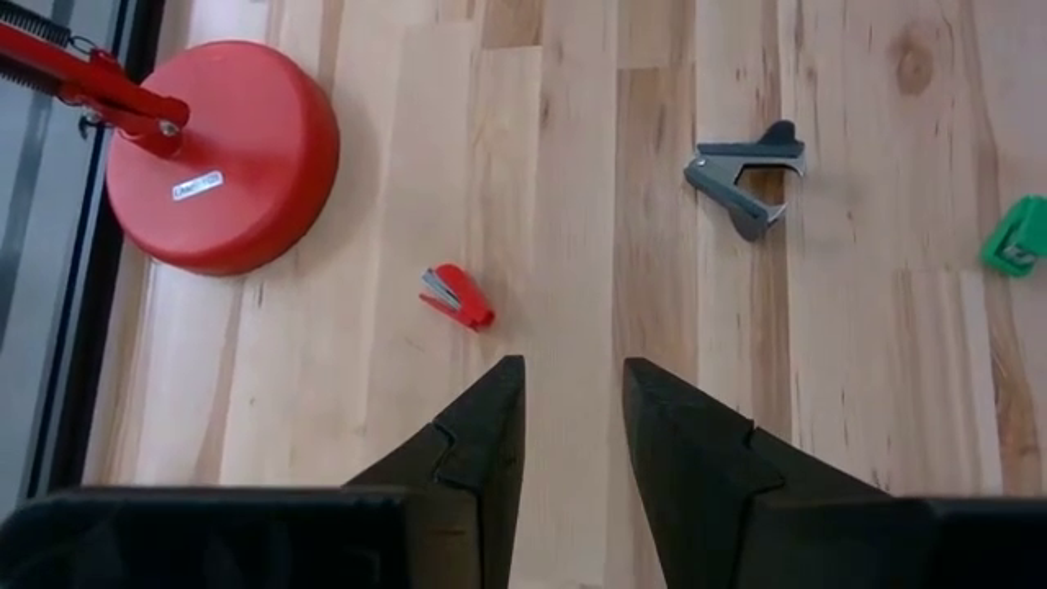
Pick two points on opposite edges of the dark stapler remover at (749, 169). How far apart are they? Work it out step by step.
Physical span ≈ 5.0 cm
Edge pixels: (717, 202), (794, 125)
Span in the image = sqrt((794 - 717)^2 + (202 - 125)^2) = 109 px
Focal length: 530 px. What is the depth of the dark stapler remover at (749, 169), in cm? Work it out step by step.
Distance from the camera = focal length * physical span / span in the image = 530 * 5.0 / 109 = 24.3 cm
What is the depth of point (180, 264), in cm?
31.1
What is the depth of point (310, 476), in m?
0.298
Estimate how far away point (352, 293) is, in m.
0.312
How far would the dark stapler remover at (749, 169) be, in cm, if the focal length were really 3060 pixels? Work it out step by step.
Distance from the camera = focal length * physical span / span in the image = 3060 * 5.0 / 109 = 140.4 cm
